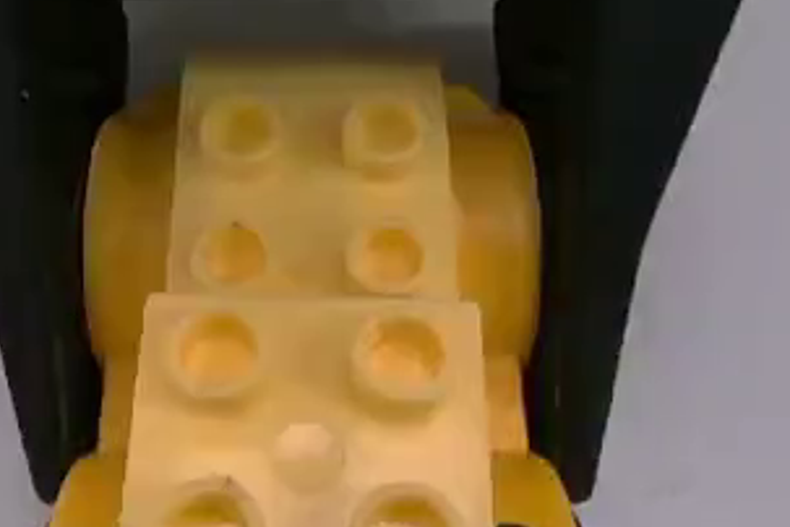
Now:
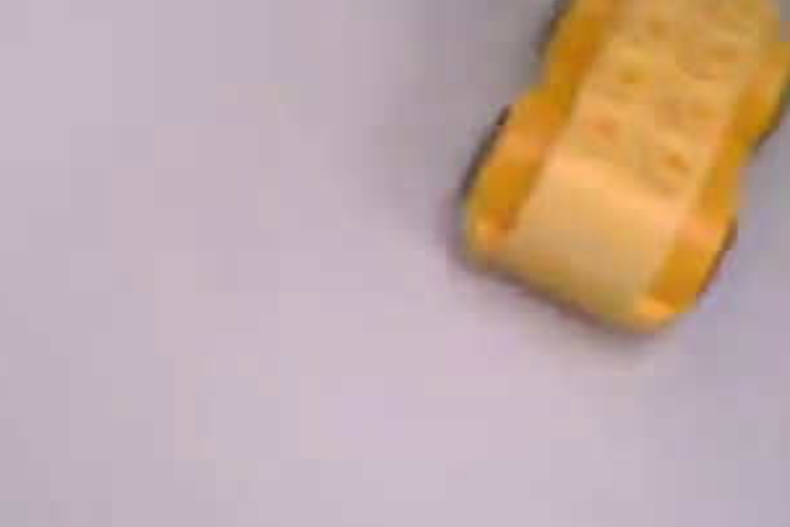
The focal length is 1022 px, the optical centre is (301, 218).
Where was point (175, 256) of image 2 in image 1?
out of view
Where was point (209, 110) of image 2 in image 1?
out of view
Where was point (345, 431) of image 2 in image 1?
out of view
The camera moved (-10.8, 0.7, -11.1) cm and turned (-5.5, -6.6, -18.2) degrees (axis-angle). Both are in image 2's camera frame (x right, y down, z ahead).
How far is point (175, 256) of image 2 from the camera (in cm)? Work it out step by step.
In image 1: out of view, so can't triangulate
Depth by eye: about 25.1 cm
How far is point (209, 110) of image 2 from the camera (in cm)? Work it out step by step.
In image 1: out of view, so can't triangulate
Depth by eye: about 26.7 cm
